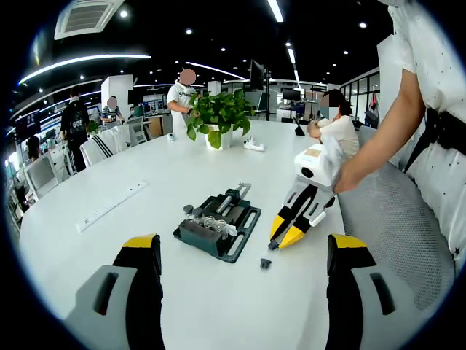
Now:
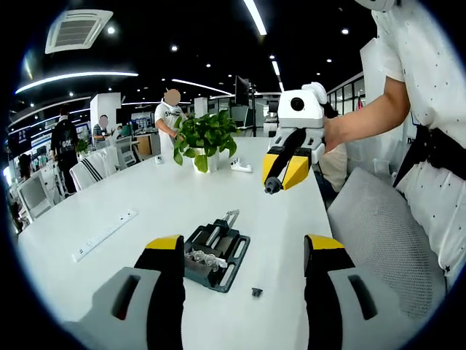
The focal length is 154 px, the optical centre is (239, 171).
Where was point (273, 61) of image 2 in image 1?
[289, 49]
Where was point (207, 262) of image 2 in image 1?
[217, 228]
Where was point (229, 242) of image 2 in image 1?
[240, 211]
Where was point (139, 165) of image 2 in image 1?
[151, 141]
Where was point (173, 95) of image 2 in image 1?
[188, 74]
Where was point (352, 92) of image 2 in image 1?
[367, 87]
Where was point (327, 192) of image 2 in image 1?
hidden
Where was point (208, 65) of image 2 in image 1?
[223, 49]
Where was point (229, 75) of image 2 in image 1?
[244, 60]
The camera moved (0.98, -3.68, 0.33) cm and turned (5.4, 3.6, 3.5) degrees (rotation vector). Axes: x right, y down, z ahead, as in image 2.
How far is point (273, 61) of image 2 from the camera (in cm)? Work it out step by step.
In image 1: (289, 49)
Lens distortion: too large to triangulate
Estimated depth ≈ 347.5 cm
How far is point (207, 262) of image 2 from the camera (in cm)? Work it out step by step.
In image 1: (217, 228)
Lens distortion: too large to triangulate
Estimated depth ≈ 22.3 cm
